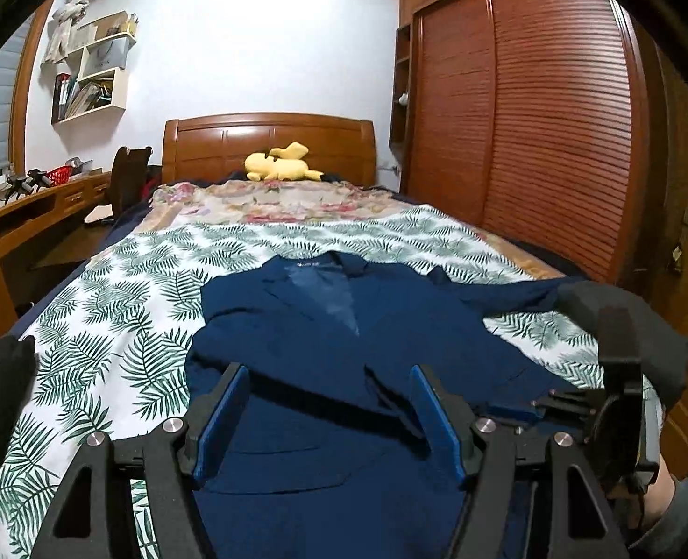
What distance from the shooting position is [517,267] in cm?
67.5

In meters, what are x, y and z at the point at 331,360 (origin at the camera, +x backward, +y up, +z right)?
(-0.333, -0.096, -0.015)

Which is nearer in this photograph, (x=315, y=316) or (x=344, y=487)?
(x=344, y=487)

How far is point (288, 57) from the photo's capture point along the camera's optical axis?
1.454 metres

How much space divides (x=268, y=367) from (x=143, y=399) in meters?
0.151

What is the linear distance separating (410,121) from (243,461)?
70.53 inches

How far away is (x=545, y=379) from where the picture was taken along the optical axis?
297 millimetres

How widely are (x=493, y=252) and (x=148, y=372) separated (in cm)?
83.8

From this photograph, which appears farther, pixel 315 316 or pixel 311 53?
pixel 311 53

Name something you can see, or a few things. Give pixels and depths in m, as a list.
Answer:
- navy blue suit jacket (337, 357): 0.343 m
- palm-leaf sheet (117, 319): 0.357 m
- yellow plush toy (279, 168): 1.511 m
- slatted wardrobe (546, 137): 0.741 m

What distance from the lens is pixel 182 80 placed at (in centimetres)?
129.1

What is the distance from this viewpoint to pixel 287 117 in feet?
5.274

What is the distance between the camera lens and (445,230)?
34.61 inches

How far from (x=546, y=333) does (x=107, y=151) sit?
229.9 centimetres

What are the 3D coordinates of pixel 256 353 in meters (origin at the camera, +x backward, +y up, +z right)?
(-0.304, -0.082, -0.097)

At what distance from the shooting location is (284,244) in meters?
0.733

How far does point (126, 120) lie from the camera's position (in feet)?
4.105

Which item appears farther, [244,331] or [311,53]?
[311,53]
